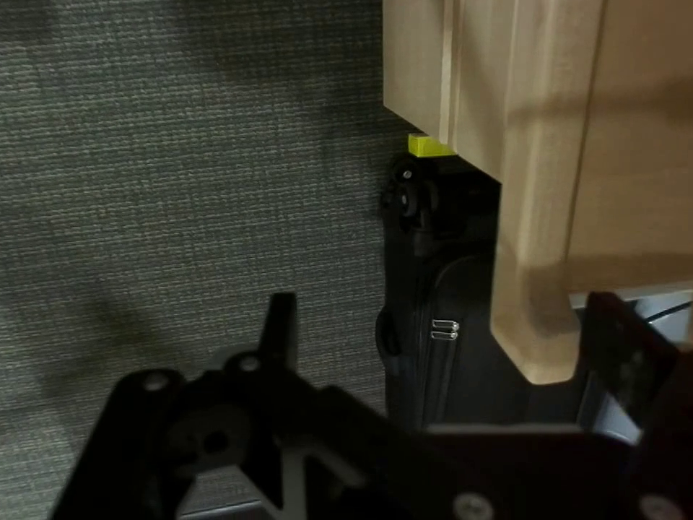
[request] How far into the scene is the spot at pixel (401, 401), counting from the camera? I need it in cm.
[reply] 94.7 cm
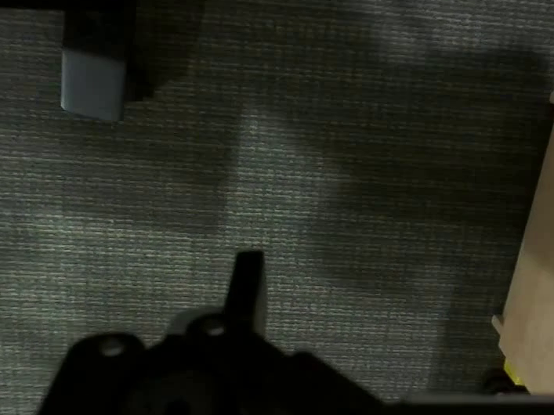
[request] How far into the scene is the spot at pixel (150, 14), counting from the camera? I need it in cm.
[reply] 81.0 cm
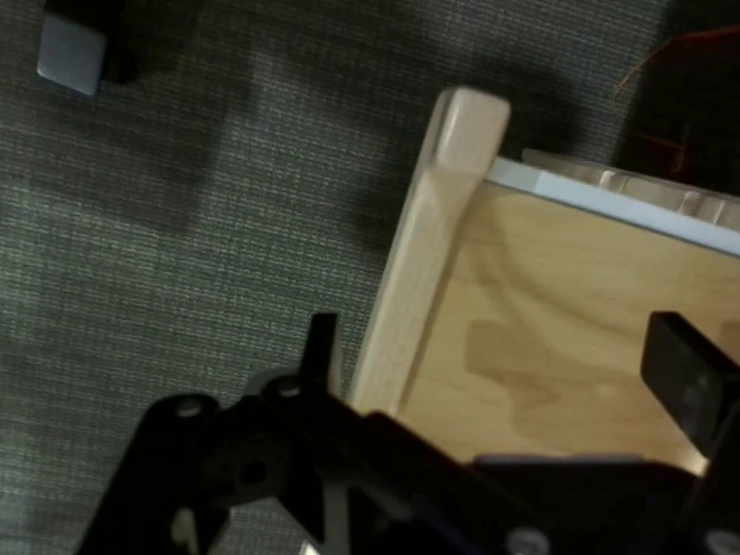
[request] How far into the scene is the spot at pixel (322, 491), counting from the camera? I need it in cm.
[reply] 10.1 cm
